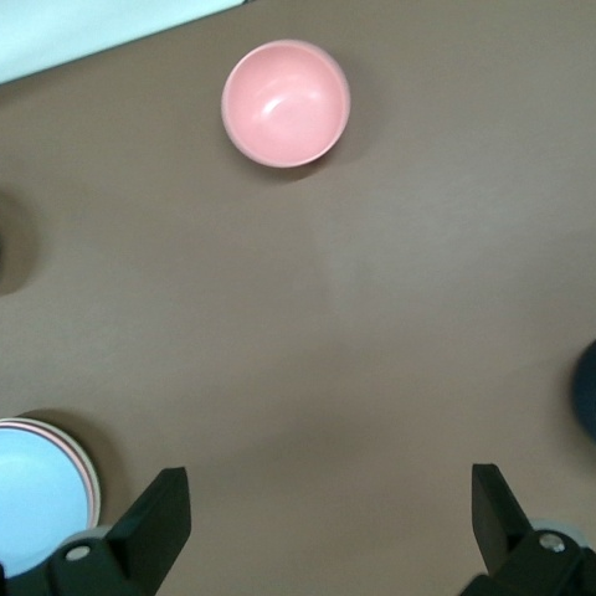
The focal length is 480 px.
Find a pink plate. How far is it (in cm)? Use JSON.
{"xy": [287, 92], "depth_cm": 56.2}
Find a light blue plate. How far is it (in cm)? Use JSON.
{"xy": [25, 491], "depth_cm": 56.2}
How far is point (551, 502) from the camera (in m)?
0.580
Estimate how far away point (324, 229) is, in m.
0.575
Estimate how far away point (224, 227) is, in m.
0.578
